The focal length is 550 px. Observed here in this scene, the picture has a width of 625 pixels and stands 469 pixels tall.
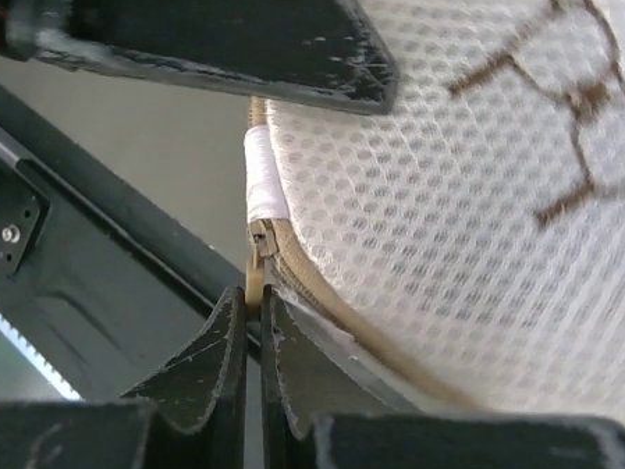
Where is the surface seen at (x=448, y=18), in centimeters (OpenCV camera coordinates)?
(3.5, -5.6, 14.3)

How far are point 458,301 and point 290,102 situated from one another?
0.067 meters

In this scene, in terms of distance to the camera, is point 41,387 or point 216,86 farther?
point 41,387

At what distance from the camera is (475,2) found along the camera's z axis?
14.4 cm

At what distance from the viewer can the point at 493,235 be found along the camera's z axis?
144 mm

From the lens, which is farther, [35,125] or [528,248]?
[35,125]

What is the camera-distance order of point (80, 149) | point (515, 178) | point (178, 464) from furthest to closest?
point (80, 149)
point (515, 178)
point (178, 464)

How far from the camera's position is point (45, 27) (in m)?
0.097

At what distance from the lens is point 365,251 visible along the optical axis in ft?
0.462

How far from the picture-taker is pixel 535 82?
145mm

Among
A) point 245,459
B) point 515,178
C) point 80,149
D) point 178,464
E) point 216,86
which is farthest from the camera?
point 80,149

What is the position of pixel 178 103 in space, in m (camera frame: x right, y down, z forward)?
(-0.087, -0.085, 0.348)

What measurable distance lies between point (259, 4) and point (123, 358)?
0.313m

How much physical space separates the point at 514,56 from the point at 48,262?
0.363 m

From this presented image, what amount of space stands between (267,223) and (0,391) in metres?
0.401

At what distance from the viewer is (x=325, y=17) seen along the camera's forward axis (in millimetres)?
128

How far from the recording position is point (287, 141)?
0.451 ft

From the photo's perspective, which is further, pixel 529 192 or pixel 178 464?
pixel 529 192

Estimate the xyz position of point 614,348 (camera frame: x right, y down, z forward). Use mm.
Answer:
(77, 29, 146)

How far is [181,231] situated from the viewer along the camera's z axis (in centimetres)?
36.6

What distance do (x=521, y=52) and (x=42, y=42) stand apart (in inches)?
4.56

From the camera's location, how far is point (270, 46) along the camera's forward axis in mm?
124

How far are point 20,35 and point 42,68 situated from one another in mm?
341
